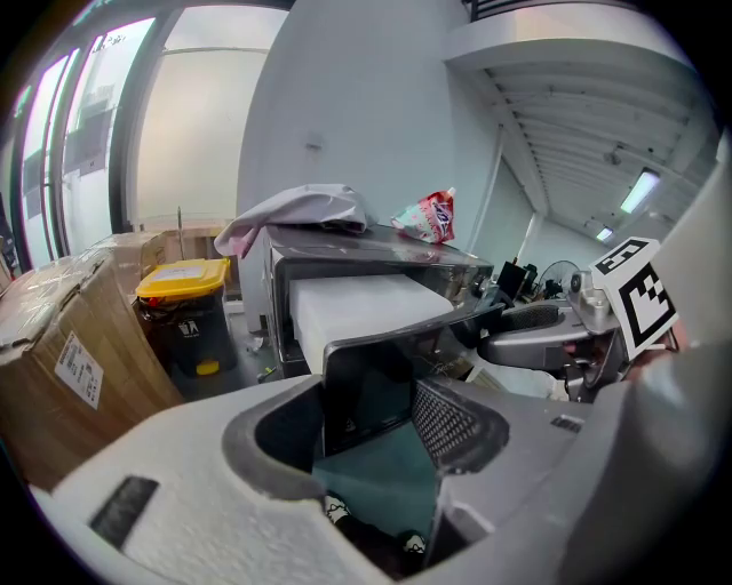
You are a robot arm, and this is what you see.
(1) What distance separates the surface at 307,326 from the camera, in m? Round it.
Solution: 0.13 meters or so.
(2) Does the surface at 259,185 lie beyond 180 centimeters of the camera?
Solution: No.
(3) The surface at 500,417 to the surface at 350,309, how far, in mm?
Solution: About 110 millimeters.
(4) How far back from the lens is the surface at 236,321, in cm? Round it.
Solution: Close to 110 centimeters.
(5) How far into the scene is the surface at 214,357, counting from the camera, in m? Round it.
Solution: Its depth is about 0.69 meters.
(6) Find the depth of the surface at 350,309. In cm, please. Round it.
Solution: Depth: 13 centimeters.
